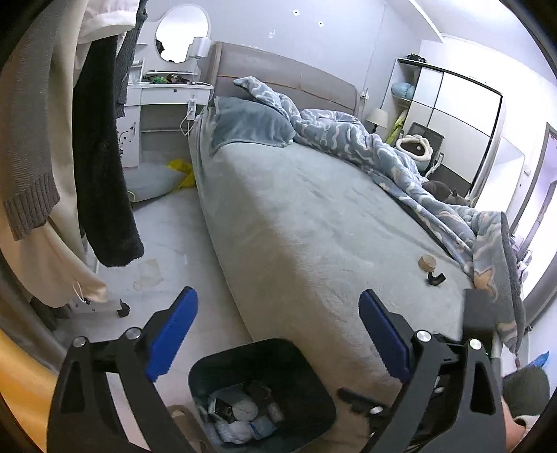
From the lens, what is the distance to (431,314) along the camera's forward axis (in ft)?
0.941

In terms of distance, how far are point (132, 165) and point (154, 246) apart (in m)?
0.817

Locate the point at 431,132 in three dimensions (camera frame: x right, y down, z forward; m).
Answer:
(1.697, -1.077, 1.707)

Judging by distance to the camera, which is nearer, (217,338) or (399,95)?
(217,338)

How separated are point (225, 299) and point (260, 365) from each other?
33.4 centimetres

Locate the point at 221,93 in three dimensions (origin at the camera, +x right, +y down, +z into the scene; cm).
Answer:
(-40.3, -99.2, 128.7)

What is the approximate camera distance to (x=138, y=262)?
29.38 inches

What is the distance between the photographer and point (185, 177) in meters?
1.289

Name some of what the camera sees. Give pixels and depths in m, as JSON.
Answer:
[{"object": "wheeled rack", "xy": [121, 308], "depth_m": 0.520}, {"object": "small black clip", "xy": [436, 279], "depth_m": 0.358}, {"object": "rumpled blue blanket", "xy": [400, 164], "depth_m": 0.769}, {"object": "brown tape roll", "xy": [427, 263], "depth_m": 0.392}, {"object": "floor cushion", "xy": [149, 181], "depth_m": 1.067}, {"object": "white dresser", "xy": [166, 114], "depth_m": 1.299}]

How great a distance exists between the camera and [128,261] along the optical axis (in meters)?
0.408

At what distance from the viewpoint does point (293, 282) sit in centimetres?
38.3

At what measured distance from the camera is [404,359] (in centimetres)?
6.0

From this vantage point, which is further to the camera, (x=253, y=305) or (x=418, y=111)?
(x=418, y=111)

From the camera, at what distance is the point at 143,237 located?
862mm

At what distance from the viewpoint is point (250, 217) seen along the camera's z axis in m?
0.549

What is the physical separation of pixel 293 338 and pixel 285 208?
28.5cm

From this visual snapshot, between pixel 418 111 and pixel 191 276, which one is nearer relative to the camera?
pixel 191 276

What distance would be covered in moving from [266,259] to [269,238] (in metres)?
0.046
